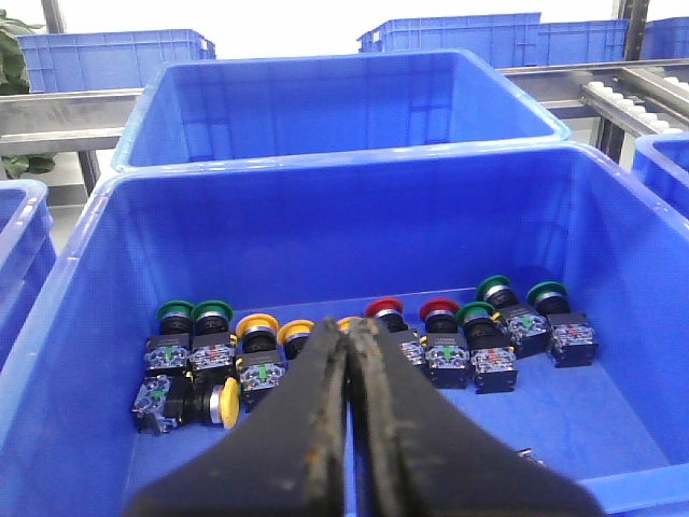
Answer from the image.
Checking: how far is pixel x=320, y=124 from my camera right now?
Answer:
29.2 in
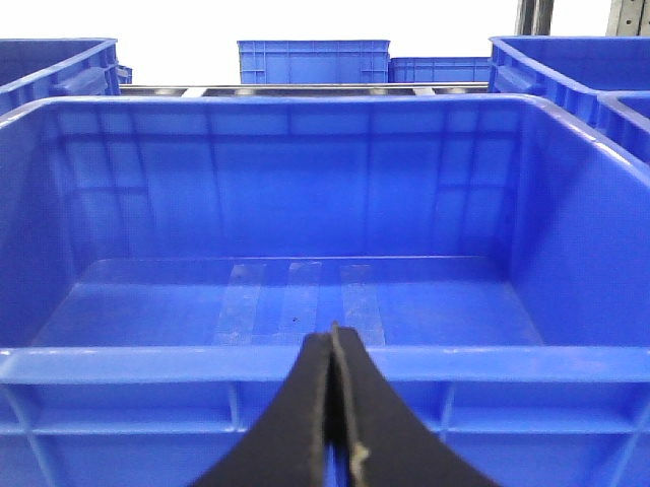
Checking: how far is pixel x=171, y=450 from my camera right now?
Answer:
7.0 in
